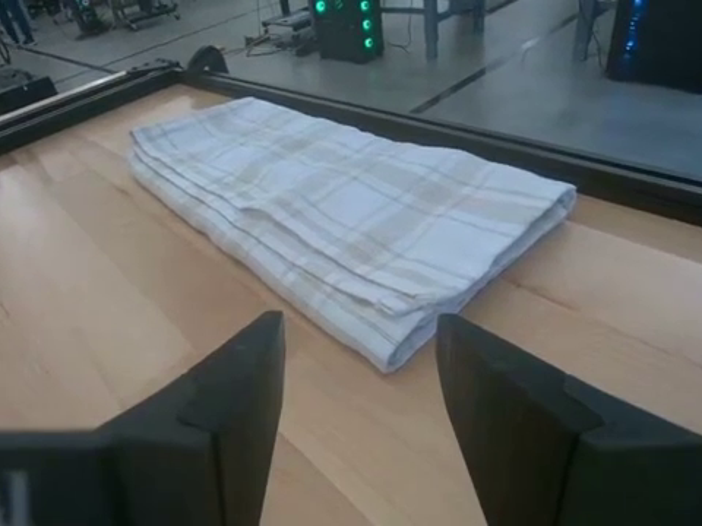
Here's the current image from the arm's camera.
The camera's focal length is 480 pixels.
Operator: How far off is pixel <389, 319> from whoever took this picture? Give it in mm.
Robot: 228mm or so.
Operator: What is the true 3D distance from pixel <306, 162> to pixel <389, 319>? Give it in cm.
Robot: It's about 17.9cm.
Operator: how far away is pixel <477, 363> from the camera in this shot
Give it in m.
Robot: It's roughly 0.086m from the lens.
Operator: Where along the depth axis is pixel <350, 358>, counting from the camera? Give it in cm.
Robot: The depth is 23.8cm.
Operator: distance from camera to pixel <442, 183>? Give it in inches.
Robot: Its depth is about 12.3in.
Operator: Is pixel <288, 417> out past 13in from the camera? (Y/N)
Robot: N
